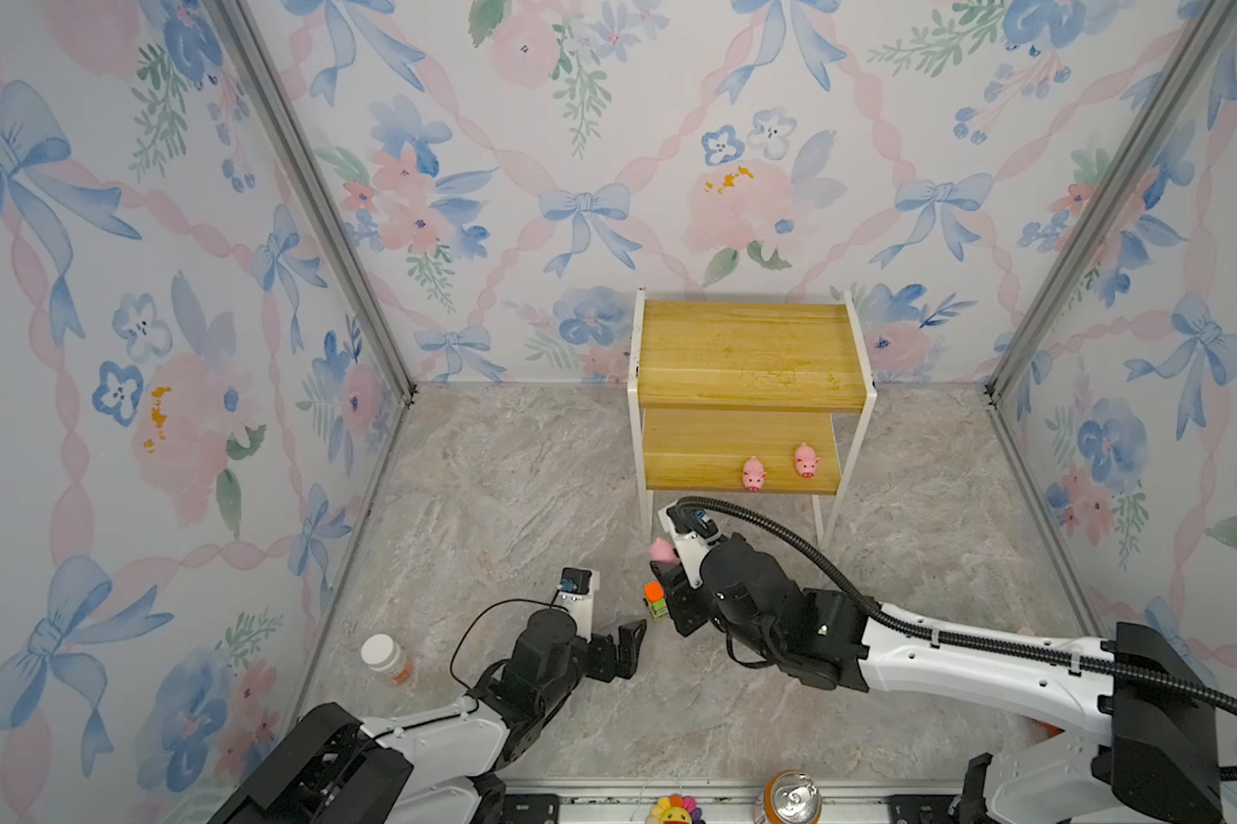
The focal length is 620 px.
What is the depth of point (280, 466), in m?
0.887
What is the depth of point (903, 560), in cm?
98.9
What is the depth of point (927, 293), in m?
1.099
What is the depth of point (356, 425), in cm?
109.2
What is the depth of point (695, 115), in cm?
87.1
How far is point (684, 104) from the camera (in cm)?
86.5
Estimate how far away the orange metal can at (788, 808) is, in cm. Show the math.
Opposite edges: (761, 796), (815, 820)
Real size ≈ 6.3 cm
Apparent size = √((815 - 761)² + (820 - 796)²) = 59 px
Distance from the camera = focal length × real size / apparent size = 620 × 6.3 / 59 = 66.2 cm
